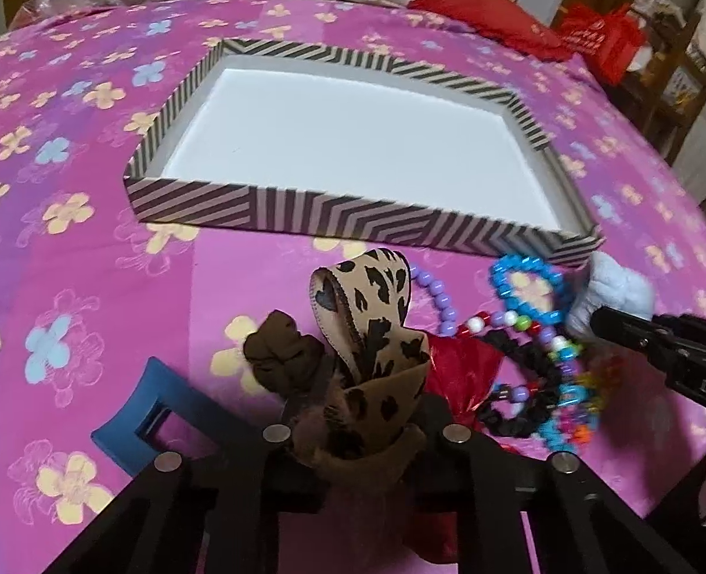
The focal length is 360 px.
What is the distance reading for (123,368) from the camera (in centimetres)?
14.9

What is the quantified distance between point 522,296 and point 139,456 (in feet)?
0.77

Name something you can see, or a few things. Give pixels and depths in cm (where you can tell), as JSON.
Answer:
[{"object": "striped tray", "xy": [345, 221], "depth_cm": 20.0}, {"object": "leopard-print bow", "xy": [368, 331]}]

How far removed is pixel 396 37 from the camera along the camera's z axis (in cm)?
45.6

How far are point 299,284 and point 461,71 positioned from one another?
1.407ft

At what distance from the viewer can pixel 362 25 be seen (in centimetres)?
41.9

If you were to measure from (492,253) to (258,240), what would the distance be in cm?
15.2

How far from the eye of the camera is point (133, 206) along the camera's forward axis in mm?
180

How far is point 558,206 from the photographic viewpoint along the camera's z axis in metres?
0.27

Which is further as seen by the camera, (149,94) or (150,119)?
(149,94)

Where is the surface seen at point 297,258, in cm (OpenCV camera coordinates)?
(-3.2, -1.6, 20.4)

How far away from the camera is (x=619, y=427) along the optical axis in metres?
0.18

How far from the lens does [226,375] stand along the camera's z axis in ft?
0.53

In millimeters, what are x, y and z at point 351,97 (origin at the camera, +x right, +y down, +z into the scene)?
(-3, -182, 310)

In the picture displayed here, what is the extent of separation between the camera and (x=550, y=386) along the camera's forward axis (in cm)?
16.4

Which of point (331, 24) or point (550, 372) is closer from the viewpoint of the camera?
point (550, 372)

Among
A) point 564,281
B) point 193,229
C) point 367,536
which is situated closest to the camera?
point 367,536
